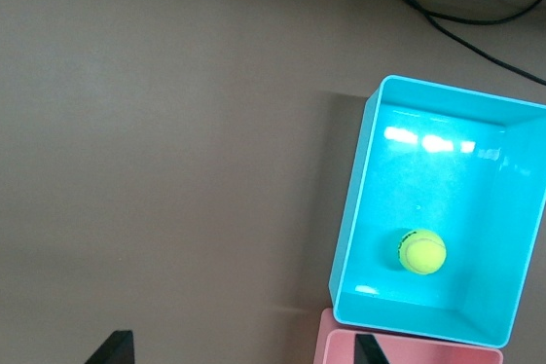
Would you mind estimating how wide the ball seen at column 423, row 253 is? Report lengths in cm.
roughly 6.3 cm

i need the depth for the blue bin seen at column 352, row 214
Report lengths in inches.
I'd say 19.2 in.

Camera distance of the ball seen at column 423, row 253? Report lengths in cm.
Maybe 51.7 cm.

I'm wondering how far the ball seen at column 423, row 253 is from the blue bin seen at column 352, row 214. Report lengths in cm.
Around 12.1 cm.

